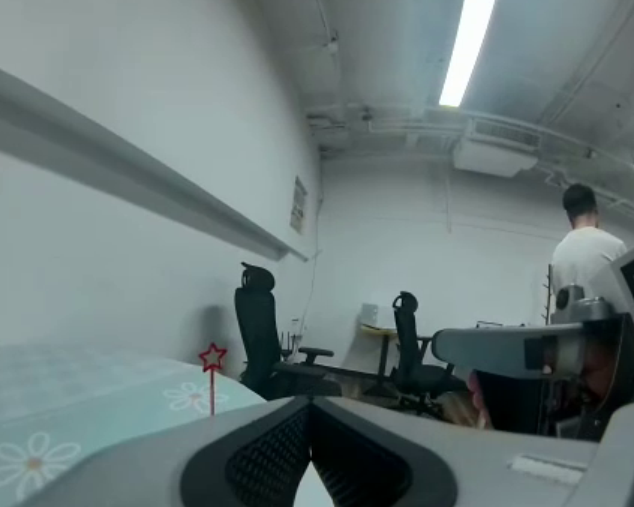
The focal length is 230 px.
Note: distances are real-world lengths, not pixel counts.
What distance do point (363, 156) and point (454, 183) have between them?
1.330 meters

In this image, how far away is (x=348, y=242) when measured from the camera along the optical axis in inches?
118.36

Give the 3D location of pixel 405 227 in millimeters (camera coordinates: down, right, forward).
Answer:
(-360, 1152, 2888)

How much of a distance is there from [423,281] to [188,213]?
8.564ft

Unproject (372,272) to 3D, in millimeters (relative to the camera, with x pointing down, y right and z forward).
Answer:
(231, 710, 2847)

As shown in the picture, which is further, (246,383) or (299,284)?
(299,284)

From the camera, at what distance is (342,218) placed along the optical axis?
310.5 centimetres

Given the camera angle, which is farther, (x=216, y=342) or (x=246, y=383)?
(x=216, y=342)

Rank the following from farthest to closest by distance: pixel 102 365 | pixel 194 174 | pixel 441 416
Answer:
1. pixel 441 416
2. pixel 194 174
3. pixel 102 365

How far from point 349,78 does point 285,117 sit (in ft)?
2.726

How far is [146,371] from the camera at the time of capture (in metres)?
0.500

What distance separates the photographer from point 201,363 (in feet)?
4.093

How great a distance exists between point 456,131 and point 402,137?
0.705m

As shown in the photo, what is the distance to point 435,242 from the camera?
108.85 inches

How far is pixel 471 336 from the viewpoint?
0.432 ft

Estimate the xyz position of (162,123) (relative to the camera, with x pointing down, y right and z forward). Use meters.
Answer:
(-0.555, -0.620, 0.776)

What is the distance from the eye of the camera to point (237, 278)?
1.674m

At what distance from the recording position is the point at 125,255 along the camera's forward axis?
31.30 inches

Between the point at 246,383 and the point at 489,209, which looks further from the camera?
the point at 489,209

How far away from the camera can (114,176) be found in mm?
727

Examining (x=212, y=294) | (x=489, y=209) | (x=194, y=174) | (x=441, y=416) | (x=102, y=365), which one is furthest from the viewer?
(x=489, y=209)

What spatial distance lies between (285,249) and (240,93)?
5.000ft

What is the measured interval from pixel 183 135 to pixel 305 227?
1.909 meters
